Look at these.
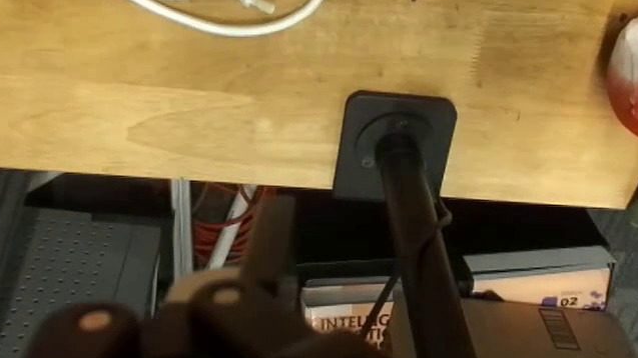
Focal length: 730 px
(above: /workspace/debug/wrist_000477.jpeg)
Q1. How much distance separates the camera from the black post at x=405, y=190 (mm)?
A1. 448

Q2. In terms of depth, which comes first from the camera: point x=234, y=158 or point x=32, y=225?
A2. point x=234, y=158

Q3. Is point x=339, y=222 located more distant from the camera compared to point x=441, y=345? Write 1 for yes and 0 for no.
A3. 1

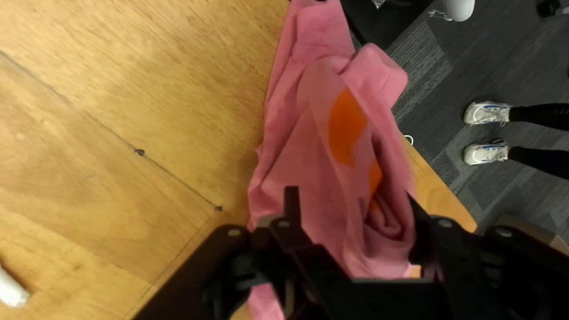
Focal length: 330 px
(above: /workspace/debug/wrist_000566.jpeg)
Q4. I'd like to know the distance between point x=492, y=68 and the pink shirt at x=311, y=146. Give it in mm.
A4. 1567

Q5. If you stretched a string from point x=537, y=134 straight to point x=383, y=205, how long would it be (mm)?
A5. 1921

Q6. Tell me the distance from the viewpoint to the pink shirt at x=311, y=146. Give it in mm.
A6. 198

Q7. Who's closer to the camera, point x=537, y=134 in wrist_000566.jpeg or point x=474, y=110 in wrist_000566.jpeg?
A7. point x=474, y=110 in wrist_000566.jpeg

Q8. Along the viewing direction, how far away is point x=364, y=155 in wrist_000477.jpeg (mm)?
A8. 504

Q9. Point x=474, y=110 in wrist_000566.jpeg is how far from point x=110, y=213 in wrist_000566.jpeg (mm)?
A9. 1517

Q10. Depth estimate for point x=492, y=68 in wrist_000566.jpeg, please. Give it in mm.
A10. 1426

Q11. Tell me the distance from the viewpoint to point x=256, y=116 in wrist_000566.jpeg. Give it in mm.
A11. 237

